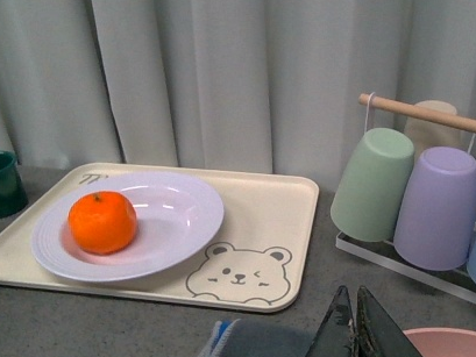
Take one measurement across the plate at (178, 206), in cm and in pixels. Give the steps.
Real size ≈ 22.0 cm
Edges: (33, 250), (221, 203)
Size in the image = √((221 − 33)² + (250 − 203)²) = 194 px
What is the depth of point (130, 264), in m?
0.52
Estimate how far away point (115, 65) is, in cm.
61.8
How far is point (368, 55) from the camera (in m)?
0.58
